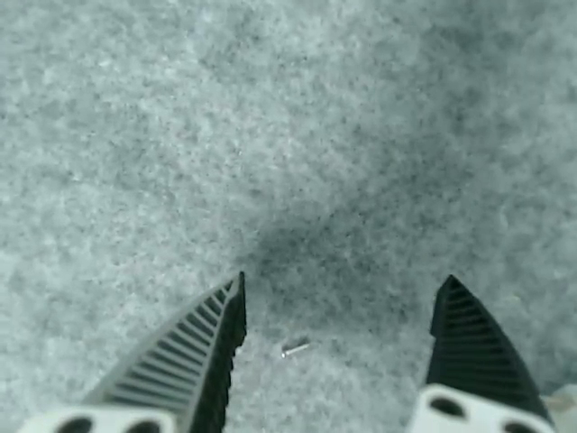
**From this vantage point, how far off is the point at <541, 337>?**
The estimated depth of the point at <541, 337> from the camera is 13.9 centimeters.

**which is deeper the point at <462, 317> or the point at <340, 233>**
Of the two, the point at <462, 317> and the point at <340, 233>, the farther is the point at <340, 233>.

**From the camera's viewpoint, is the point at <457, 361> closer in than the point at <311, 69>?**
Yes

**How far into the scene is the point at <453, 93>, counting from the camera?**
By my estimate, the point at <453, 93> is 12.0 centimeters from the camera.

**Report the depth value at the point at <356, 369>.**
Along the camera's viewing axis, the point at <356, 369> is 13.7 centimeters out.

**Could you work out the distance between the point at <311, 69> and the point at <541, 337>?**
A straight line from the point at <311, 69> to the point at <541, 337> would be 11.7 centimeters long.

